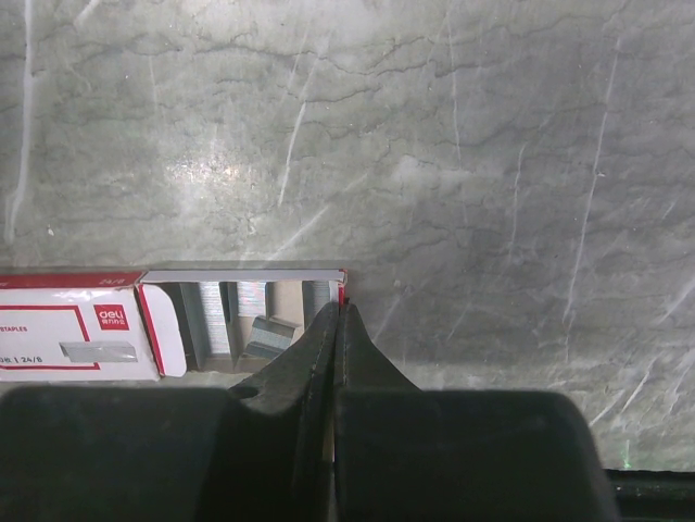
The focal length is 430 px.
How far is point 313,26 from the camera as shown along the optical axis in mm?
112

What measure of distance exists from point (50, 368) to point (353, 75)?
0.14m

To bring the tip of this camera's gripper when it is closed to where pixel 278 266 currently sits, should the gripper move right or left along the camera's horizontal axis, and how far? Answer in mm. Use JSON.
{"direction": "left", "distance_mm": 21}

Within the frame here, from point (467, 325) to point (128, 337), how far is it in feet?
0.39

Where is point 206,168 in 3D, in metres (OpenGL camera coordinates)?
(-0.045, 0.028, -0.130)

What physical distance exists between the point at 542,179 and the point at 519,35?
0.135ft

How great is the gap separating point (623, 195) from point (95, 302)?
171 mm

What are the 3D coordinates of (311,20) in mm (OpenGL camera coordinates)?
(-12, 63, -111)

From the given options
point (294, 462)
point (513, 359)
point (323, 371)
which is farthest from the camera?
point (513, 359)

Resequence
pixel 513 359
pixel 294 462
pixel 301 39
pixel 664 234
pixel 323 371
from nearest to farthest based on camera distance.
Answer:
pixel 294 462, pixel 323 371, pixel 301 39, pixel 664 234, pixel 513 359

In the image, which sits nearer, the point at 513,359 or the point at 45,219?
the point at 45,219

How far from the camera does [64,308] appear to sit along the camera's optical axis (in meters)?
0.14

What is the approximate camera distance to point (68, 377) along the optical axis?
15.3 centimetres

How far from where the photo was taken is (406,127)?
0.12 m

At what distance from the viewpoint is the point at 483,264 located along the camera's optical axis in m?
0.14

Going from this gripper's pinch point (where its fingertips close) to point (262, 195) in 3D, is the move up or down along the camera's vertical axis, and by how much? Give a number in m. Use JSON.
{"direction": "up", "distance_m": 0.038}

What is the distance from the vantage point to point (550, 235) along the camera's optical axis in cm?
13.7

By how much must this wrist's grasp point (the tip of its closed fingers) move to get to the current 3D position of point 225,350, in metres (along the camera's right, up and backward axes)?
(-0.042, -0.015, -0.006)

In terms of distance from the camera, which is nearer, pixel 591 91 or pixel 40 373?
pixel 591 91

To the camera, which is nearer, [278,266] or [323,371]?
[323,371]

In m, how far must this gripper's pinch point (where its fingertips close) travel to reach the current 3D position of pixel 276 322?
0.02

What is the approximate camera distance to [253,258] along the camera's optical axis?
0.14 meters

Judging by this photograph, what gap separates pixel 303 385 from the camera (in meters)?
0.08

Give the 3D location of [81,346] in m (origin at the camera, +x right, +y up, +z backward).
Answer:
(-0.094, -0.030, -0.146)

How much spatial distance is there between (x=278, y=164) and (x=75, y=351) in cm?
9.7

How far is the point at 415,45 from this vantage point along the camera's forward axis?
0.11 metres

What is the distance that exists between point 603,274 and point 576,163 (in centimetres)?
4.1
